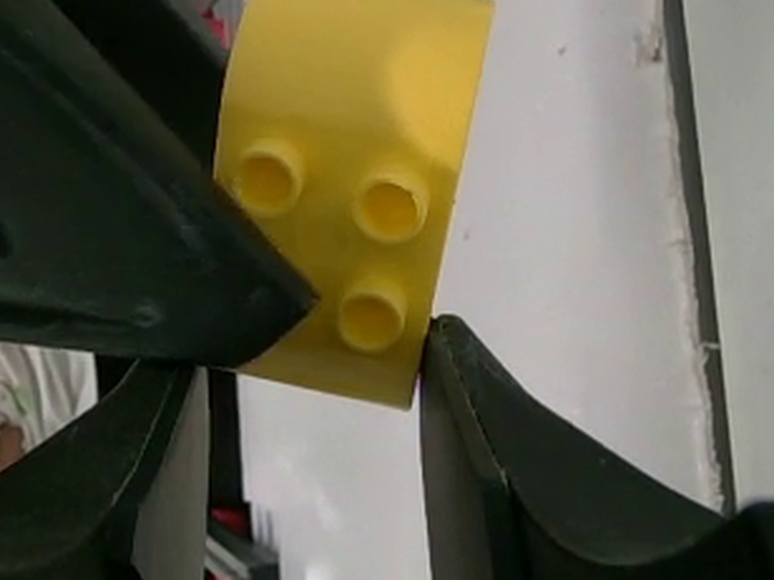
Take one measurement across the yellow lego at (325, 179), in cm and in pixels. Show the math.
Real size ≈ 3.0 cm
Opposite edges: (218, 157), (452, 205)
Apparent size = √((452 - 218)² + (205 - 157)²) = 239 px
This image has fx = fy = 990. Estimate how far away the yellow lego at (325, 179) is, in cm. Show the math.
Depth = focal length · real size / apparent size = 990 · 3.0 / 239 = 12.4 cm
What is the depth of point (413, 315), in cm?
12.7
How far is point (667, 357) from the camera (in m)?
0.34
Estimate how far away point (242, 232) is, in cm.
11.1
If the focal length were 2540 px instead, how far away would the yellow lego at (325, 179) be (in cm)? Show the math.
Depth = focal length · real size / apparent size = 2540 · 3.0 / 239 = 31.9 cm
